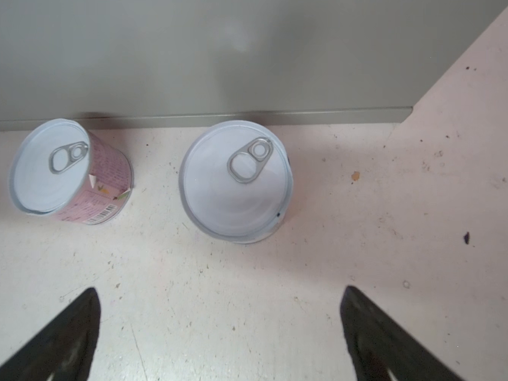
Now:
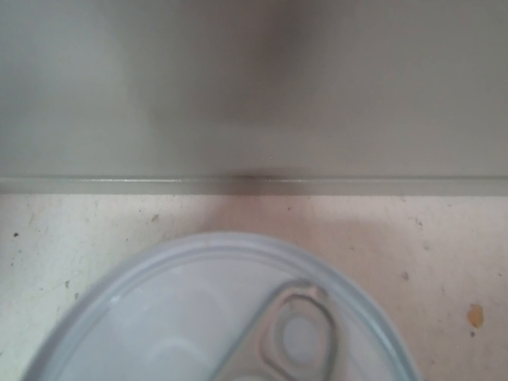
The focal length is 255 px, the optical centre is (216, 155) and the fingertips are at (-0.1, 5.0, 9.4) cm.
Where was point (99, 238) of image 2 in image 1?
[182, 146]
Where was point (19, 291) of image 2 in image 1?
[150, 166]
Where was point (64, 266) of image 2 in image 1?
[168, 156]
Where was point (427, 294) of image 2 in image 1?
[333, 167]
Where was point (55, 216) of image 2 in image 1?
[163, 137]
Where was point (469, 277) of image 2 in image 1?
[356, 160]
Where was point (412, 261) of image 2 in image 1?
[328, 153]
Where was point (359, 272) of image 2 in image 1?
[302, 158]
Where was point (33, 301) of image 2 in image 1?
[156, 170]
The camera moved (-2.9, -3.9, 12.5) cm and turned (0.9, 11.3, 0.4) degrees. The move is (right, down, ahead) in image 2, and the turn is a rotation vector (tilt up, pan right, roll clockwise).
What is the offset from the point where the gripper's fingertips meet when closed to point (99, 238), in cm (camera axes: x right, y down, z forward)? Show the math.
In image 1: (182, 146)
Lens distortion: small, but non-square pixels can throw off triangulation
Depth by eye ≈ 11.2 cm
Right of the camera ≈ -5.1 cm
Down from the camera ≈ 3.4 cm
Offset = (right, down, depth) - fingertips = (-5.1, 3.4, 11.2) - (-0.1, 5.0, 9.4) = (-5.0, -1.6, 1.8) cm
Between the fingers? no
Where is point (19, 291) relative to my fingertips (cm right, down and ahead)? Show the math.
In image 1: (150, 166)
Lens distortion: small
With the camera's turn undone = (150, 166) rotated by (-0.9, -11.3, -0.4) degrees = (93, 172)
Parallax in y = 172 - 291 = -119 px
Pixels from centre = 172 - 155 = 17 px
Depth = (focal length * move down - pixels from centre * move ahead) / parallax = (255 * (-3.9) - 17 * 12.5) / (-119) = (-994.5 - 212.5) / (-119) = -1207 / (-119) = 10.1 cm
Right of the camera ≈ -7.8 cm
Down from the camera ≈ 5.0 cm
Offset = (right, down, depth) - fingertips = (-7.8, 5.0, 10.1) - (-0.1, 5.0, 9.4) = (-7.7, 0.0, 0.7) cm
Between the fingers? no
